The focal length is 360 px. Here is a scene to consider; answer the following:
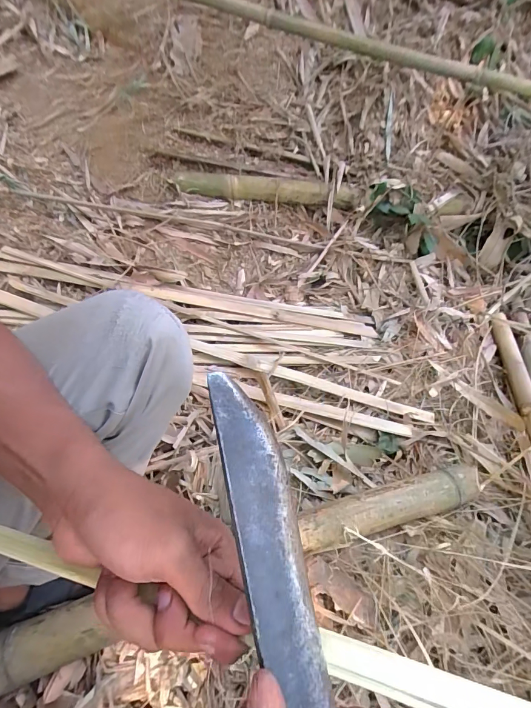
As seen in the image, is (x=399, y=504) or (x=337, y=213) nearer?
(x=399, y=504)

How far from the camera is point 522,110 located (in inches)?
48.62

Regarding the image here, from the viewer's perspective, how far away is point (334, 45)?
1026mm

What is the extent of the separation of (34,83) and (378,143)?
3.259 feet

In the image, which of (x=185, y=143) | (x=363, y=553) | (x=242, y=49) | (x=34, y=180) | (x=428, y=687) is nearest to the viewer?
(x=428, y=687)

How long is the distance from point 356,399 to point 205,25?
1.210 meters

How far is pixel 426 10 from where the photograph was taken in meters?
1.220

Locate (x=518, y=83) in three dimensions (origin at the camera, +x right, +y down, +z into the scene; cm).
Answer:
(69.5, -74.0, 103.9)

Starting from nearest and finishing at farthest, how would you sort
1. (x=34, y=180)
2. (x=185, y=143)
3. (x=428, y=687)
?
(x=428, y=687), (x=34, y=180), (x=185, y=143)

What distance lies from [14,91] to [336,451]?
1255 millimetres

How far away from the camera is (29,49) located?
1.095 metres

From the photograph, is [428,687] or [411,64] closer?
[428,687]

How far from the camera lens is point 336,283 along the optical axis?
102.6 cm

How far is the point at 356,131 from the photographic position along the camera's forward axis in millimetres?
1105

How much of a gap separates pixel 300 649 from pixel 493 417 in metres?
0.800

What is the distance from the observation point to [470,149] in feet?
3.798

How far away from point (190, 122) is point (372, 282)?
676mm

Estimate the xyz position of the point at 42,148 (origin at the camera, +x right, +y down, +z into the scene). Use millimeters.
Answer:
(-575, -528, 952)

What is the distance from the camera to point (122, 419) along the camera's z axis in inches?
12.53

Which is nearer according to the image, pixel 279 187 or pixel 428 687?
pixel 428 687

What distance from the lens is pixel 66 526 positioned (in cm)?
19.5

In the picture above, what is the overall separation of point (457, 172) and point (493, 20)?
516mm

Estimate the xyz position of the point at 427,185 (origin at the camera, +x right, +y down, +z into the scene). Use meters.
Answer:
(0.480, -0.499, 1.108)
